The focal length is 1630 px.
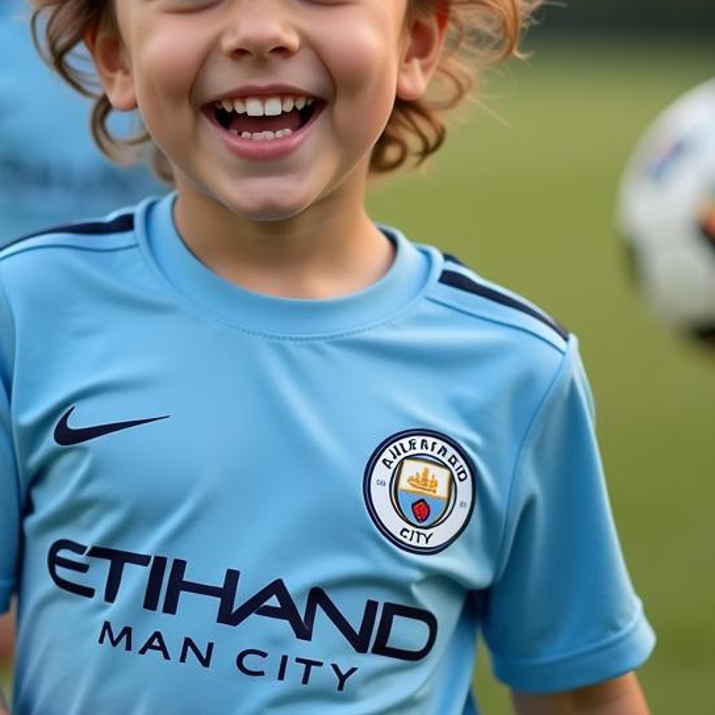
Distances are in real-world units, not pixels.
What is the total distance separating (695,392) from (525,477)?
6.79 meters

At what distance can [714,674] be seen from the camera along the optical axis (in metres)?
4.78

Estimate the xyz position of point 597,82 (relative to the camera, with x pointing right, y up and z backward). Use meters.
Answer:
(5.21, 5.99, -35.53)

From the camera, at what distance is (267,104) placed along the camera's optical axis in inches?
65.8

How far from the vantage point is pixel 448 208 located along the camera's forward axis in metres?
15.0

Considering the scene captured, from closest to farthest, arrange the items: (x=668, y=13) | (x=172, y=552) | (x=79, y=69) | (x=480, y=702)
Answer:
(x=172, y=552) → (x=79, y=69) → (x=480, y=702) → (x=668, y=13)

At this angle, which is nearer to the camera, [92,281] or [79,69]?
[92,281]

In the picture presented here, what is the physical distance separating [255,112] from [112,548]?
474 mm

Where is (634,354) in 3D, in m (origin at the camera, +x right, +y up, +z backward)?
(1.55, 0.02, -9.21)

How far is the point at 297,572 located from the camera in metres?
1.65

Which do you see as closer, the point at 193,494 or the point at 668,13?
the point at 193,494

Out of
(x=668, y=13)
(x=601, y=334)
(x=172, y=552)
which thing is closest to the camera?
(x=172, y=552)

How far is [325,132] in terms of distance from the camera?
1.70 m

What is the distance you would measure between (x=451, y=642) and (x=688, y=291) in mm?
2730

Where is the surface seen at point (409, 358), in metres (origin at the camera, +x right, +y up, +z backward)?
(0.06, 0.00, -1.76)

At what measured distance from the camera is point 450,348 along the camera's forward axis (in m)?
1.77

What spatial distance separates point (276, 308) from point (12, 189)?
1809 millimetres

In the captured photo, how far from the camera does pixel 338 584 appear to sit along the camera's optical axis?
167cm

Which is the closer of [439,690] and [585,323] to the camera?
[439,690]

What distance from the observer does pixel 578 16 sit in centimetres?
5756

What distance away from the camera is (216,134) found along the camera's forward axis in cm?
168

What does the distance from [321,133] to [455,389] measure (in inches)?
12.2

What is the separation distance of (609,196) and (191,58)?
1494cm
